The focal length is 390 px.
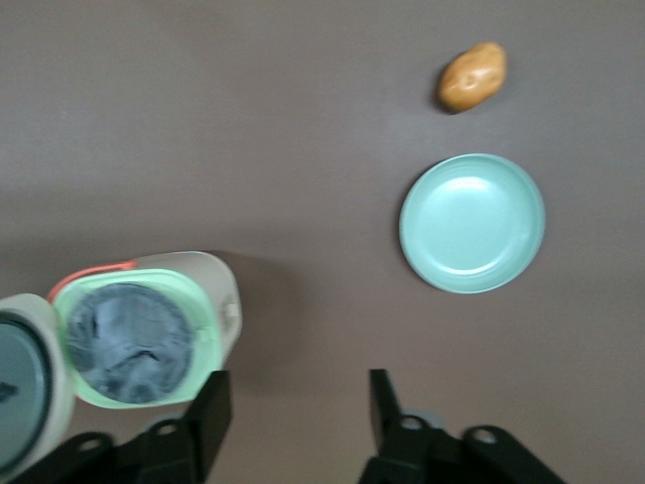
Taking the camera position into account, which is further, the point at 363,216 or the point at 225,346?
the point at 363,216

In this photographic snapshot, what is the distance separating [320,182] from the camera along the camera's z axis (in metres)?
0.56

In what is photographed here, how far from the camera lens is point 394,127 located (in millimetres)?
547

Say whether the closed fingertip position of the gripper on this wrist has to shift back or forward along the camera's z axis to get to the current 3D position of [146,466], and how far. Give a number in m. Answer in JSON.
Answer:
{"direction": "back", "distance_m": 0.072}

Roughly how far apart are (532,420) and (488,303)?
0.696ft

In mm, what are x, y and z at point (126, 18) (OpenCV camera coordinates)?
(-277, -310, 531)

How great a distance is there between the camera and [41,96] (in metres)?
0.55

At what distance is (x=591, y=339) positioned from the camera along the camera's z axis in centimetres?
59.0

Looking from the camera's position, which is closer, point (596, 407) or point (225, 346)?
point (225, 346)

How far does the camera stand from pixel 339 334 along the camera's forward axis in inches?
23.45

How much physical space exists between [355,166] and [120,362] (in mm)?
381

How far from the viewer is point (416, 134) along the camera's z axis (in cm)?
54.8

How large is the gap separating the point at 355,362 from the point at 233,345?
0.627ft

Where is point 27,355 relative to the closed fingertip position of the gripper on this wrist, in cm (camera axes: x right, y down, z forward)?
(-28.2, 5.7, 22.0)

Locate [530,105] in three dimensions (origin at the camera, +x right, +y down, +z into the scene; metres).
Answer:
(0.285, -0.193, 0.539)

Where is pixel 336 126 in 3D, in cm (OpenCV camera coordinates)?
(1.3, -16.4, 54.9)

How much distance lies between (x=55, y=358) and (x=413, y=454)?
17.16 inches

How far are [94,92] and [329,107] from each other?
0.34 meters

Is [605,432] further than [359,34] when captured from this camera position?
Yes

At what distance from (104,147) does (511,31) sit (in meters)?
0.59

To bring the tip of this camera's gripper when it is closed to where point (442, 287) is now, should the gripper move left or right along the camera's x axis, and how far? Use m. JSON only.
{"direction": "right", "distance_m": 0.177}

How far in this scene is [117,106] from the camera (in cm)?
55.0

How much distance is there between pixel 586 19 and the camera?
521 millimetres

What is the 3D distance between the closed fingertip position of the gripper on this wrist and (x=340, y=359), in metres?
0.47

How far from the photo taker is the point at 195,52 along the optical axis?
1.761 feet

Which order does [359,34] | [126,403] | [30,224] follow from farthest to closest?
[30,224], [359,34], [126,403]

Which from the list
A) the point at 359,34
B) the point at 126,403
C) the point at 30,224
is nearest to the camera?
the point at 126,403
